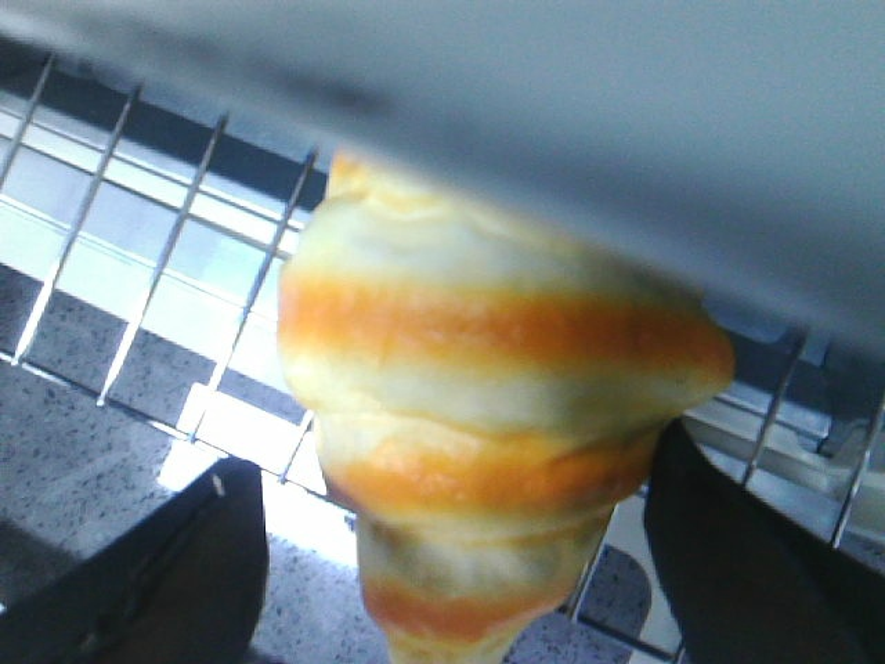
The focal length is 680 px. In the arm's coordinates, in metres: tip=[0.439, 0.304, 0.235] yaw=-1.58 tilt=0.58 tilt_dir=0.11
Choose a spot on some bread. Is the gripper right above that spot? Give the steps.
Bread: at (492, 372)
Where the gripper would land: (455, 503)
Offset right in the image ≈ 0.008 m
Offset up in the image ≈ 0.020 m
Image right, in the arm's axes = (cos(yaw), sin(yaw)) = (cos(-1.58), sin(-1.58)) = (-0.009, -1.000)
Image up, in the arm's axes = (-sin(yaw), cos(yaw)) = (1.000, -0.009)
Move = offset right * image right + offset up * image up = 0.008 * (-0.009, -1.000) + 0.020 * (1.000, -0.009) = (0.020, -0.008) m
Target = tip + move = (0.439, 0.304) + (0.020, -0.008) = (0.459, 0.296) m
Length of the move = sqrt(0.020^2 + (-0.008)^2) = 0.022 m
Lined up (within 0.02 m)? 0.022 >= 0.02, so no
